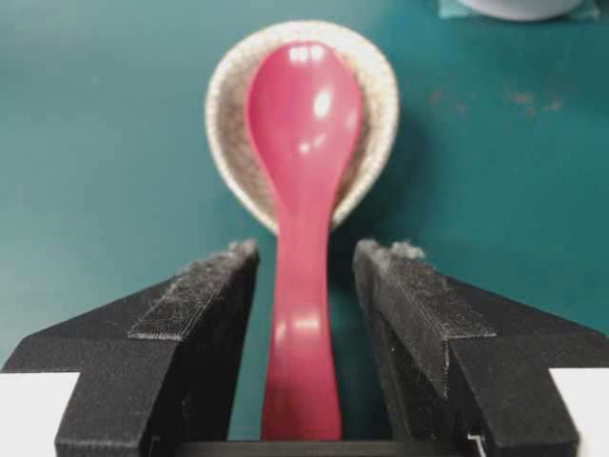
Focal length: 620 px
### Guess how far the spot at (560,133) is from the lens.
A. 11 cm
B. 21 cm
C. 40 cm
D. 77 cm
B.

### Guess how far the spoon at (303,190) is from the lens.
A. 18 cm
B. 8 cm
A.

### Guess how far the small speckled dish at (380,104) is from the lens.
A. 18 cm
B. 73 cm
C. 9 cm
D. 37 cm
A.

### Guess how far the spot at (417,46) is from the lens.
A. 38 cm
B. 24 cm
B.

### Guess how far the spot at (171,125) is from the lens.
A. 107 cm
B. 49 cm
C. 23 cm
D. 10 cm
C.

### Guess how far the spot at (477,251) is from the lens.
A. 12 cm
B. 19 cm
B.

